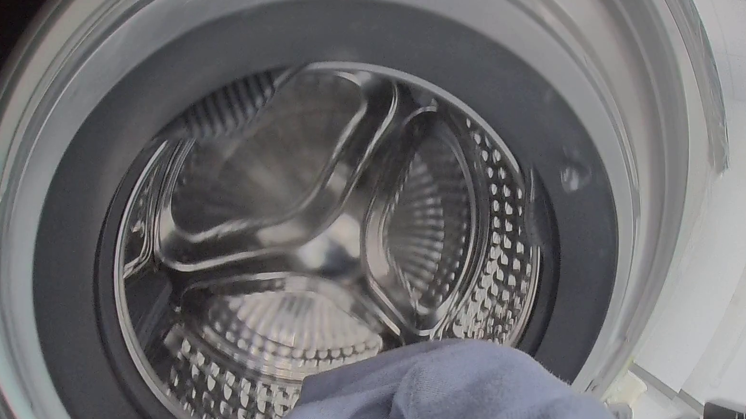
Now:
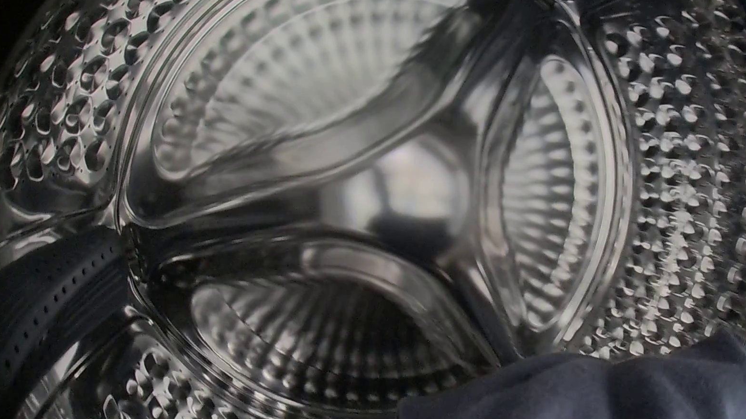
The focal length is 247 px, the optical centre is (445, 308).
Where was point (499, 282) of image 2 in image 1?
[392, 290]
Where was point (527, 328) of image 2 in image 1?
[417, 314]
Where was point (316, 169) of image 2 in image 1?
[280, 240]
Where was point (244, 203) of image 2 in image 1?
[241, 257]
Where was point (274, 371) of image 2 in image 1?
[258, 347]
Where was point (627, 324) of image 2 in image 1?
[477, 308]
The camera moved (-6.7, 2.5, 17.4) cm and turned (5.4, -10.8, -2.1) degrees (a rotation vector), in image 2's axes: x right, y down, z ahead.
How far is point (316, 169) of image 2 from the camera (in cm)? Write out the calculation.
Same point in image 1: (280, 240)
Lens distortion: too large to triangulate
Estimated depth ~ 13.4 cm
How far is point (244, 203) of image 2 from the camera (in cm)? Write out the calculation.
Same point in image 1: (241, 257)
Lens distortion: too large to triangulate
Estimated depth ~ 13.3 cm
